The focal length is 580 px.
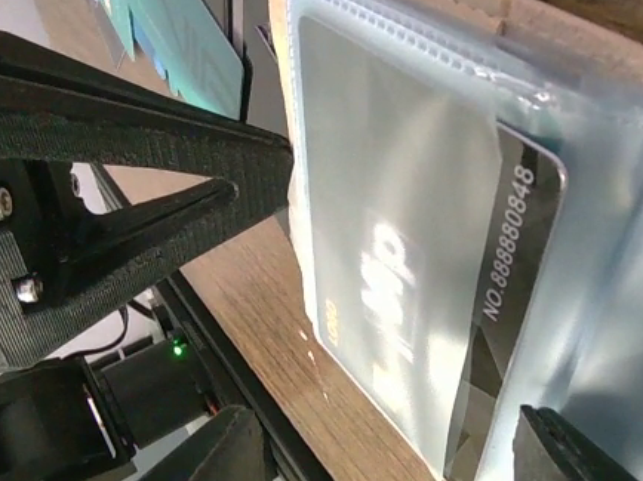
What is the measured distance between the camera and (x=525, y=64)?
0.06 metres

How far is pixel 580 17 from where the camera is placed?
65 millimetres

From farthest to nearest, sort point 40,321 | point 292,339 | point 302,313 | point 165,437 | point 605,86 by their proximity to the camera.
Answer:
point 165,437 → point 292,339 → point 302,313 → point 40,321 → point 605,86

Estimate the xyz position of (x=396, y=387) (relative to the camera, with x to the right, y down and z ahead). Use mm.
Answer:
(16, 31, 122)

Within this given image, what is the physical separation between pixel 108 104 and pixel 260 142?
3.3cm

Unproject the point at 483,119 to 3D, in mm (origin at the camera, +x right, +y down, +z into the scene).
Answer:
(20, -15, 69)

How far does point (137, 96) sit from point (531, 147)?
10.1cm

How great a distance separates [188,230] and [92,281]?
0.02 meters

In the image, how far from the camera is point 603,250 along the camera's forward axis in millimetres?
64

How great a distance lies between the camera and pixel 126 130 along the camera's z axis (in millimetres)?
123

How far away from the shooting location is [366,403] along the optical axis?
18.5cm

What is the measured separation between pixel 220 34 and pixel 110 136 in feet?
0.17

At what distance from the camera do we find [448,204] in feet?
0.27

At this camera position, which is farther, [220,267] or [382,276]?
[220,267]

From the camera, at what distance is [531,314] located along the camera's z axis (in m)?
0.08

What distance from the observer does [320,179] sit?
0.365 ft

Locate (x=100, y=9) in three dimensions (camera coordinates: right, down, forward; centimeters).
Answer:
(-10.5, -11.0, 28.4)

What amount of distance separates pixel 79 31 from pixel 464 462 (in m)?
0.35

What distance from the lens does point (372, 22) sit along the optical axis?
80 millimetres

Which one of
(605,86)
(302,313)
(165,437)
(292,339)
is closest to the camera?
(605,86)

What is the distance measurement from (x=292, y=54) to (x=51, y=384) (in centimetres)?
35.0

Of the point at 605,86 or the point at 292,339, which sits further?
the point at 292,339

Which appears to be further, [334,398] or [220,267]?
[220,267]
